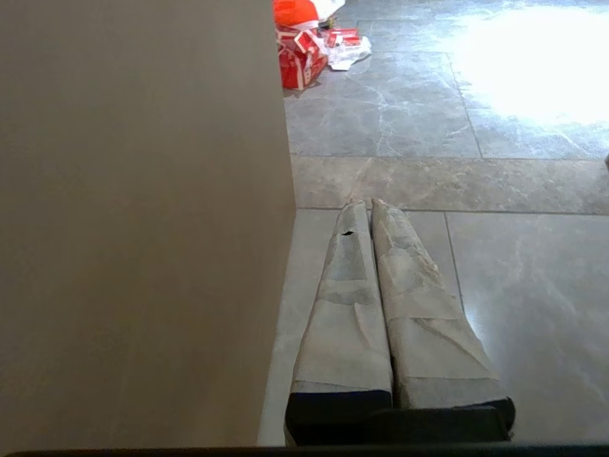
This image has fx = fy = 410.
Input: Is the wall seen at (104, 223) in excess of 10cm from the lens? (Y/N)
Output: Y.
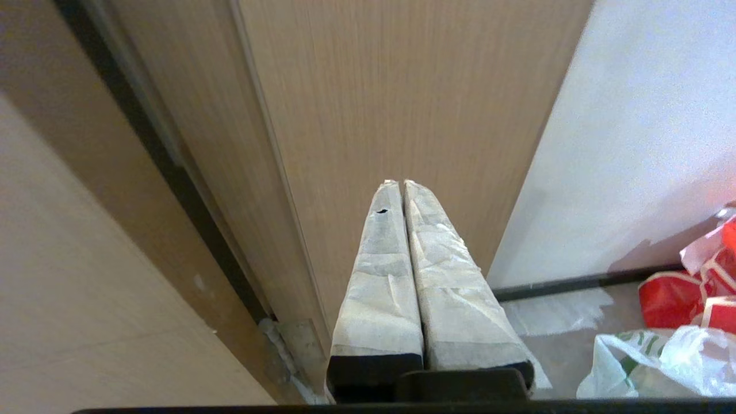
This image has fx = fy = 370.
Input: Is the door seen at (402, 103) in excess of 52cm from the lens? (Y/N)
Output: N.
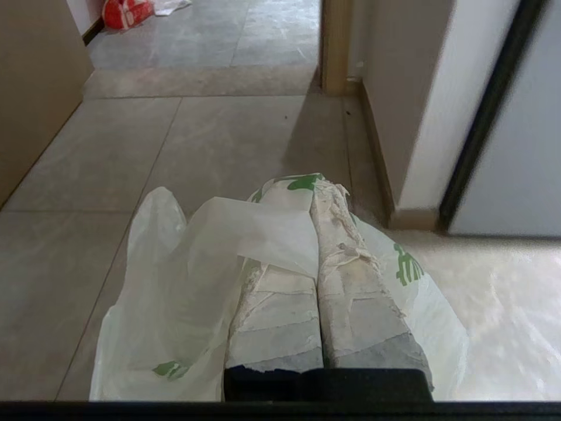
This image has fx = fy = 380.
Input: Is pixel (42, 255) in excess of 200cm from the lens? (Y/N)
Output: N.
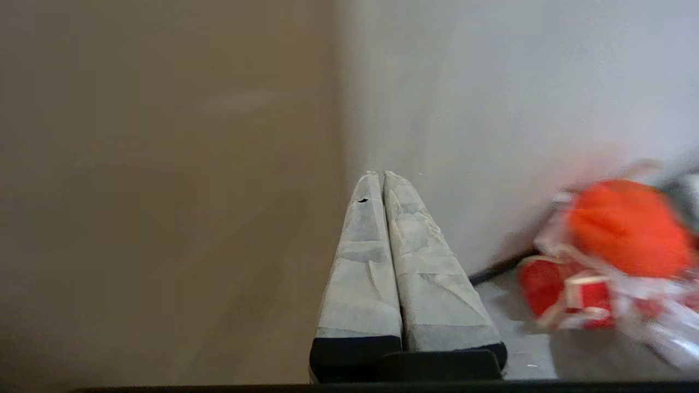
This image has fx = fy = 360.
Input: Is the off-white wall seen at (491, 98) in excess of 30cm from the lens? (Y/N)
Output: Y.
